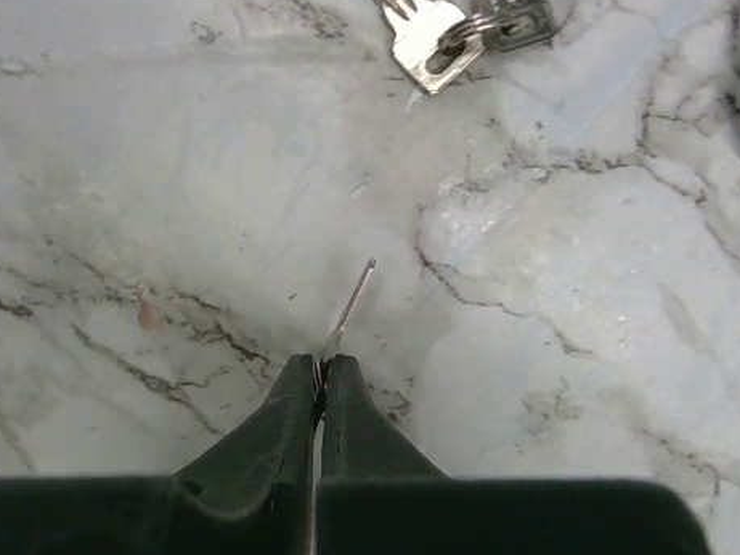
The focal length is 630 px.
(1) How far away from the viewer does the surface at <12, 377> sit?
[A] 24 centimeters
[B] 15 centimeters
Solution: [B]
(2) Tell me the distance from the viewpoint to the surface at <719, 348>.
[A] 61 centimeters
[B] 32 centimeters
[C] 9 centimeters
[D] 17 centimeters
Solution: [D]
(3) Camera distance of the surface at <699, 40>?
[A] 65 centimeters
[B] 32 centimeters
[C] 15 centimeters
[D] 132 centimeters
Solution: [C]
